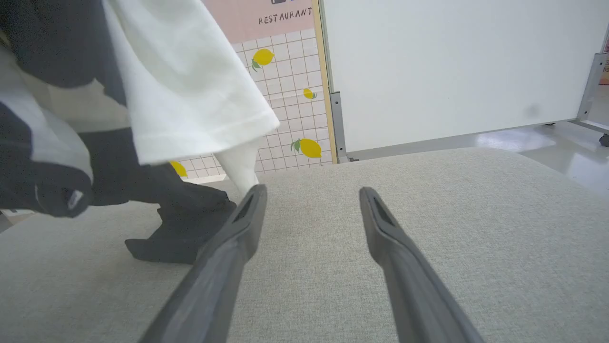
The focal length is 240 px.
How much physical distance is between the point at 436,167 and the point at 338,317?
294 millimetres

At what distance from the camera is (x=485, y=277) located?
201 mm

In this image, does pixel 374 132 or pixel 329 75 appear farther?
pixel 374 132

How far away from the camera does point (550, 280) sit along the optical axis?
19.2 centimetres

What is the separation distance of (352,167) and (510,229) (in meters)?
0.24

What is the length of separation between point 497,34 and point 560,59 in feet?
1.05

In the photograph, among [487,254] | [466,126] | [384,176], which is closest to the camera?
[487,254]

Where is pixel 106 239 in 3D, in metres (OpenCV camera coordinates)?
(-0.293, 0.102, 0.339)

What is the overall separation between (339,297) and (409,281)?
0.16 metres

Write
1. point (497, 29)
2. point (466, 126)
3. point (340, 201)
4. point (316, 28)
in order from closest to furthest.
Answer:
1. point (340, 201)
2. point (316, 28)
3. point (497, 29)
4. point (466, 126)

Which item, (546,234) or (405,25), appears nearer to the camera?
(546,234)

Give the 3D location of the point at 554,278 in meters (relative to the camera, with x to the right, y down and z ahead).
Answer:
(0.217, 0.093, 0.192)

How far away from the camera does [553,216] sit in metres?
0.26

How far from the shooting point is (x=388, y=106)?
104.8cm

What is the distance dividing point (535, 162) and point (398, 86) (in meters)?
0.73

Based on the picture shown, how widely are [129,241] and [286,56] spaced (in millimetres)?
725

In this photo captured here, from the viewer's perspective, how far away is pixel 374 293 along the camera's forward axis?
201mm

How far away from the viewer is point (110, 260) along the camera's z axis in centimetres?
29.3

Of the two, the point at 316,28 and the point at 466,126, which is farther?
the point at 466,126

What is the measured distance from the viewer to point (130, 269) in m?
0.27

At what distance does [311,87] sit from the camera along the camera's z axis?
84.9cm

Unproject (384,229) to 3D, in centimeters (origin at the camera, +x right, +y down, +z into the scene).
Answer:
(2.8, 2.1, 8.4)

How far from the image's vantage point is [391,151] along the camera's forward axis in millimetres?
1141
